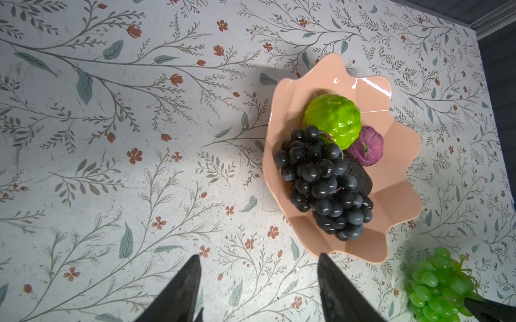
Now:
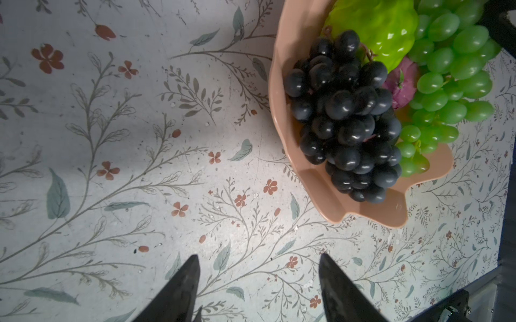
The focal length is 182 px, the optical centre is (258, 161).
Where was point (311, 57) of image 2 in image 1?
[291, 140]
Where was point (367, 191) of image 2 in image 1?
[347, 230]
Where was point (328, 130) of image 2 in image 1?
[305, 187]
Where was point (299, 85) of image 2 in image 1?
[283, 160]
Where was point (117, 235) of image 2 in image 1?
[160, 272]
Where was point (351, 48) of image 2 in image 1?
[313, 135]
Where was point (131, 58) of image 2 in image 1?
[179, 149]
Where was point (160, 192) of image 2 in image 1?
[191, 238]
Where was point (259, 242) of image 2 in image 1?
[266, 281]
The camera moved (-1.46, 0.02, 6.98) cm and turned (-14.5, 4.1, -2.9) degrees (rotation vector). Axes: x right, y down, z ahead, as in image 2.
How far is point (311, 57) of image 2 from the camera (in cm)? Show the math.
In image 1: (291, 140)
Lens distortion: small, but non-square pixels can throw off triangulation
Estimated depth ≈ 14.9 cm
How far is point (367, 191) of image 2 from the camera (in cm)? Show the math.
In image 1: (347, 230)
Lens distortion: small
Without the rotation = (347, 230) rotated by (14.5, -4.1, 2.9) degrees = (324, 183)
Parallax in x = 324 - 367 = -43 px
Pixels from centre = 324 - 258 = 66 px
Depth = (focal length · move right - pixels from centre · move ahead) / parallax = (182 · (-1.46) - 66 · 6.98) / (-43) = (-265.72 - 460.68) / (-43) = -726.4 / (-43) = 16.9 cm
